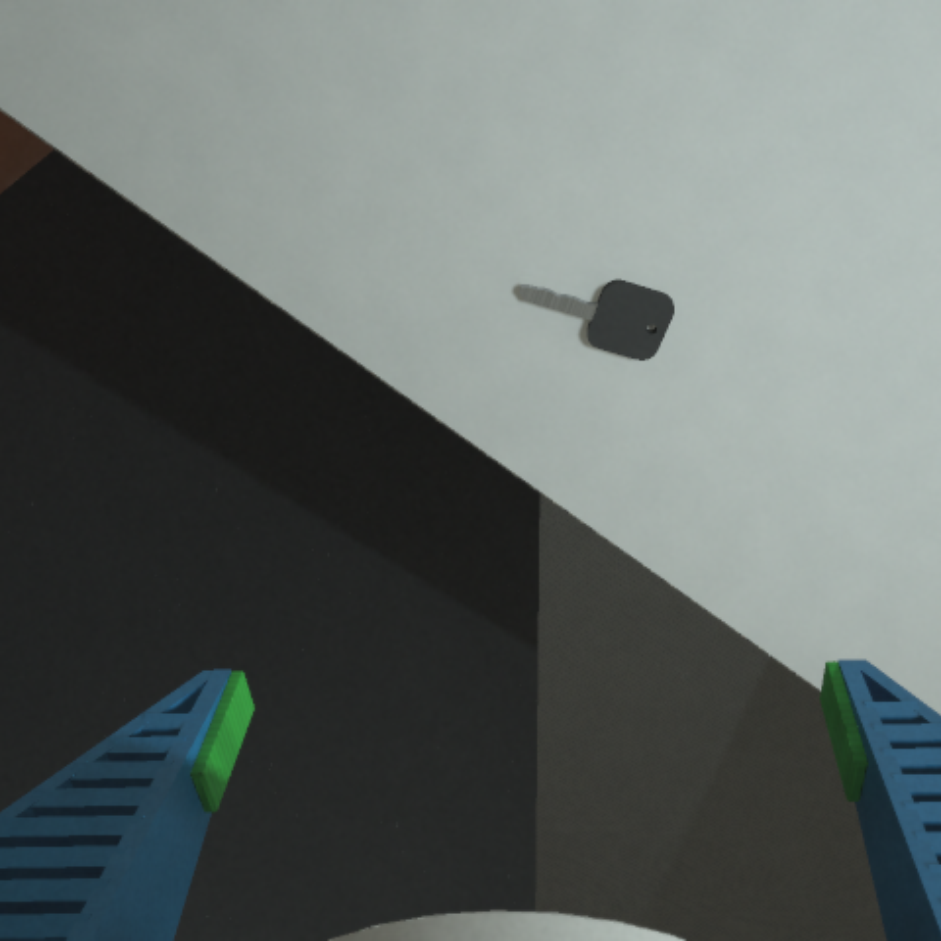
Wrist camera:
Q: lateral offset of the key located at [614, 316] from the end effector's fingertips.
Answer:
19 mm to the right.
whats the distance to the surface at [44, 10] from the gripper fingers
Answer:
254 mm.
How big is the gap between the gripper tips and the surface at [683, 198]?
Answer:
206 mm.
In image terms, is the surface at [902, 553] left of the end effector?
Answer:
No.
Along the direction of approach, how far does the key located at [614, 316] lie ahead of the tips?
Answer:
200 mm.
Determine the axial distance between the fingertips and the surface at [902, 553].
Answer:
212 mm.
